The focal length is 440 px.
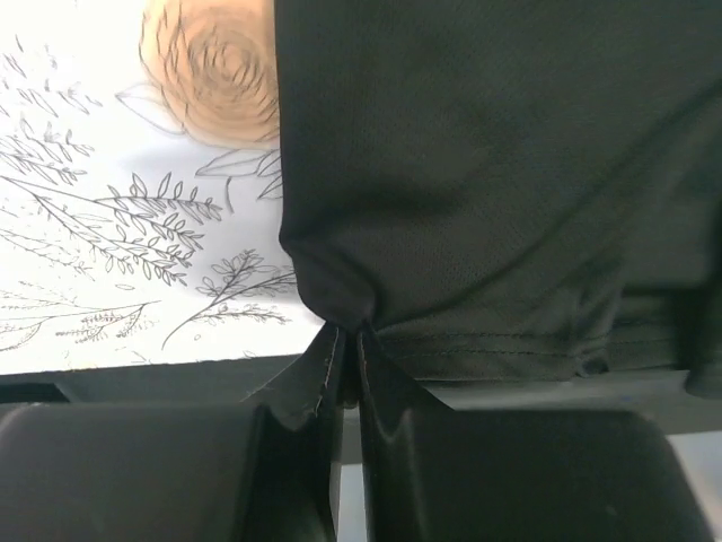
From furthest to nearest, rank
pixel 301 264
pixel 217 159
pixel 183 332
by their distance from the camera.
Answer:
pixel 183 332 > pixel 301 264 > pixel 217 159

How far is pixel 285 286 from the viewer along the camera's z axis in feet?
0.491

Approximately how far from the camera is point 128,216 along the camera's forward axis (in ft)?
0.404

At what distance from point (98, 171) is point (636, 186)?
0.142 m

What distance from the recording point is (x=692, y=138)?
112 mm

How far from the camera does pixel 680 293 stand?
0.469 ft

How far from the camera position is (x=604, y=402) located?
0.191 m

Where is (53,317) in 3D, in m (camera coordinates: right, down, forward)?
(-0.104, 0.015, 0.152)

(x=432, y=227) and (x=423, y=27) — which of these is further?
(x=432, y=227)

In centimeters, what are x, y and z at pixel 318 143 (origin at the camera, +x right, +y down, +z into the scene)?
(-0.8, -3.2, 11.0)

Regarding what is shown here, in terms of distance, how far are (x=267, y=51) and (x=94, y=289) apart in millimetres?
97

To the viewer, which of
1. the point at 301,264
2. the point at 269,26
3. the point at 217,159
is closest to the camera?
the point at 269,26

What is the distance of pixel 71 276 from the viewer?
0.138 m

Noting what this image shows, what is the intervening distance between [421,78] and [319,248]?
54 millimetres

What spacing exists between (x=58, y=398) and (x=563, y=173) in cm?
21.7

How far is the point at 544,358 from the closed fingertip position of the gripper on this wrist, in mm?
71

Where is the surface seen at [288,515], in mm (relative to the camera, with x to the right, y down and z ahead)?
(-8, 31, 57)

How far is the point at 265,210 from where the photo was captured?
0.412 ft

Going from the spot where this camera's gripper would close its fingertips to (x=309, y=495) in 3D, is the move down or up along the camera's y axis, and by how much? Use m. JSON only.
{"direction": "down", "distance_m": 0.018}

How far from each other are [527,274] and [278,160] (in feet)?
0.269

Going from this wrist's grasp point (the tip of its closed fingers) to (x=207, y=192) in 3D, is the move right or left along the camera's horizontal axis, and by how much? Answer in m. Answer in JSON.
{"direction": "left", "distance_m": 0.038}

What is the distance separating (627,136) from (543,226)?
0.030m

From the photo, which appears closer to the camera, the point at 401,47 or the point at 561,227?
the point at 401,47

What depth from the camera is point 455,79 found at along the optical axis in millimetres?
100

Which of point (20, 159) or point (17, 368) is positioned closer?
point (20, 159)

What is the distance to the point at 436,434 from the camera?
0.121 ft

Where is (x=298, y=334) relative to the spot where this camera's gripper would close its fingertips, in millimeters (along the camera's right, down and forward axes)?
(-19, 5, 21)
